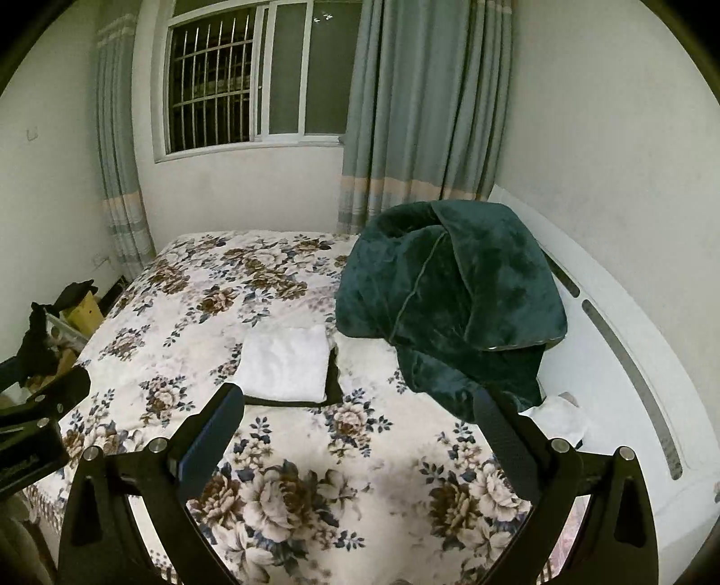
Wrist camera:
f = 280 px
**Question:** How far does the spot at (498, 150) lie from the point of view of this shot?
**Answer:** Approx. 1.060 meters

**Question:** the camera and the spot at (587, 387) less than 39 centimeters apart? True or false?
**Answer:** False

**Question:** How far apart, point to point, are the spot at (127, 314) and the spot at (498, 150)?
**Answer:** Approx. 1.736 meters

